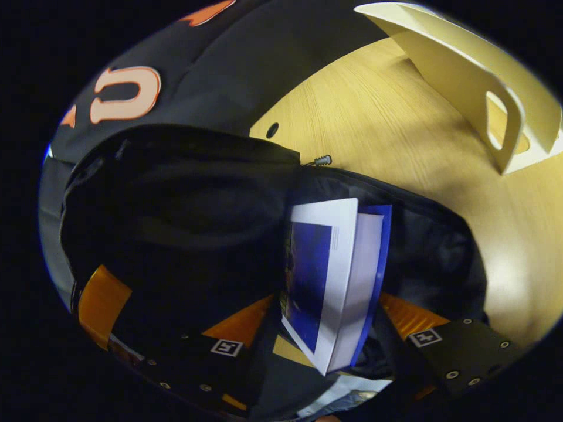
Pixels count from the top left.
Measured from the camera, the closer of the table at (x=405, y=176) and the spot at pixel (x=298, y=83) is the table at (x=405, y=176).
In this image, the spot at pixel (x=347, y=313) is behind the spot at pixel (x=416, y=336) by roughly 0.04 m.
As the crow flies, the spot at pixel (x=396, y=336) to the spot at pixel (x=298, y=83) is 0.61 m.
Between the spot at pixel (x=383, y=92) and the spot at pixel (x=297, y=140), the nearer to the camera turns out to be the spot at pixel (x=383, y=92).
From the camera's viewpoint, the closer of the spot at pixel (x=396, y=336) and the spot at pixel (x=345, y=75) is the spot at pixel (x=396, y=336).
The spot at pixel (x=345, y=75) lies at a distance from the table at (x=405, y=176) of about 0.30 m.
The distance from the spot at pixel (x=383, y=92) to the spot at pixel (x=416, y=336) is 0.33 m.
